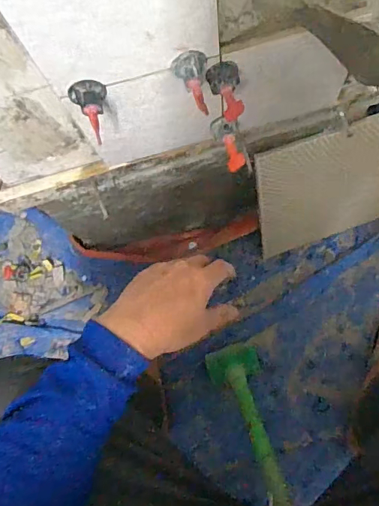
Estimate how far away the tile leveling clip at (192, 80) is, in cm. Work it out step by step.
Edges: (201, 51), (203, 114)
True size: about 5.5 cm
Size in the image = sqrt((203 - 201)^2 + (114 - 51)^2) = 63 px
Focal length: about 430 px
Distance = focal length * true size / size in the image = 430 * 5.5 / 63 = 37.5 cm
